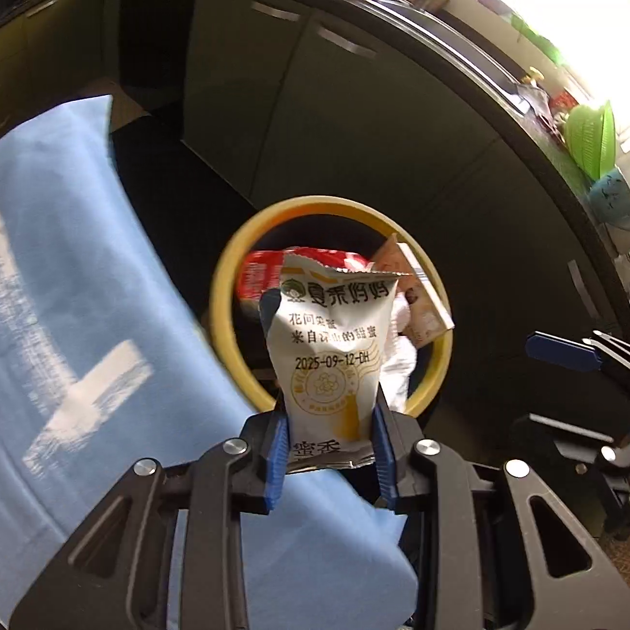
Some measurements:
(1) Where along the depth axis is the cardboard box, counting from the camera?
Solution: 27.4 centimetres
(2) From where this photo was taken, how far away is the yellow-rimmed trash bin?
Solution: 26.3 centimetres
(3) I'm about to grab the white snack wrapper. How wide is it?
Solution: 3.7 centimetres
